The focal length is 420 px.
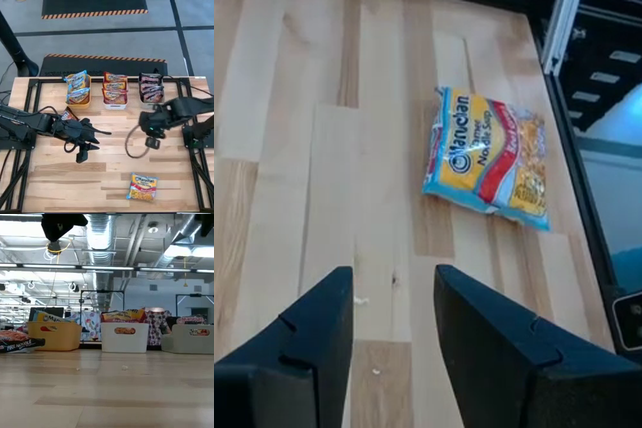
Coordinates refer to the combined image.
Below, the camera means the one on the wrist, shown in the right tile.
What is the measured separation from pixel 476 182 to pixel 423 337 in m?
0.14

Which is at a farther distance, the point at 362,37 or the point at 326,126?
the point at 362,37

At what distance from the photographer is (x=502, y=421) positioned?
0.07 meters

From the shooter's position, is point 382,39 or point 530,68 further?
point 530,68

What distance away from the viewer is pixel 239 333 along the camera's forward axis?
28.0 cm

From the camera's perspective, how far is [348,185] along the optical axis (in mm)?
370

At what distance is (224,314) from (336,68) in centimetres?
27.7

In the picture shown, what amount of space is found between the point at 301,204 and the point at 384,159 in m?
0.09

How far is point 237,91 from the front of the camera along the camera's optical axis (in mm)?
373

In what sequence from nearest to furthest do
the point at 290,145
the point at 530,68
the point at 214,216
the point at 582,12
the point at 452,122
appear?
the point at 214,216 → the point at 290,145 → the point at 452,122 → the point at 530,68 → the point at 582,12

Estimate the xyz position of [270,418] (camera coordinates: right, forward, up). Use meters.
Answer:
(-0.014, 0.036, -0.019)

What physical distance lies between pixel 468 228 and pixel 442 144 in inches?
3.19

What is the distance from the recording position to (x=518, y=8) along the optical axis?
591mm

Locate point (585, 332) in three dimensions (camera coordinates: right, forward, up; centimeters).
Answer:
(13.3, 39.0, -10.3)

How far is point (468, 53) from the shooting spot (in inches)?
20.41

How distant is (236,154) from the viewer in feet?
1.12

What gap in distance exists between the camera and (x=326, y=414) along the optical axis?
6.5 cm
